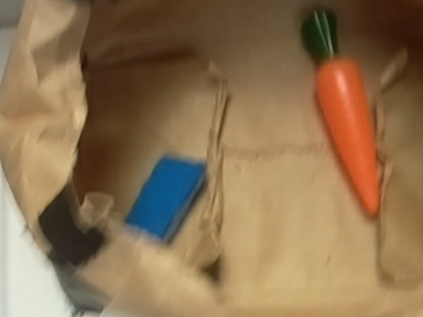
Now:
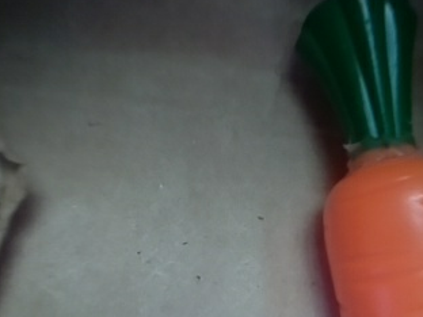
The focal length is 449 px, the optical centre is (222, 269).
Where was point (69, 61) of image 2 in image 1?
[233, 53]
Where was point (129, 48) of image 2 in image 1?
[250, 45]
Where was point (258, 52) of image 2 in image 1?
[290, 37]
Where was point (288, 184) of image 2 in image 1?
[306, 78]
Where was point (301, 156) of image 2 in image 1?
[309, 68]
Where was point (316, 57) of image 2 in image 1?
[306, 36]
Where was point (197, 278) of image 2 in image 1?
[279, 111]
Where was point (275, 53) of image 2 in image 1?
[296, 36]
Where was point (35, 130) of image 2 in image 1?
[226, 75]
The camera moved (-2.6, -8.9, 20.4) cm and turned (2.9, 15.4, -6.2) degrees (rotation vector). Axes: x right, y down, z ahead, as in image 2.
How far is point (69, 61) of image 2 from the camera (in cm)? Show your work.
Same point in image 1: (233, 53)
Lens distortion: too large to triangulate
Estimated depth ≈ 8.6 cm
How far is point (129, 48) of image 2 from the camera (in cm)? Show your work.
Same point in image 1: (250, 45)
Lens distortion: too large to triangulate
Estimated depth ≈ 8.8 cm
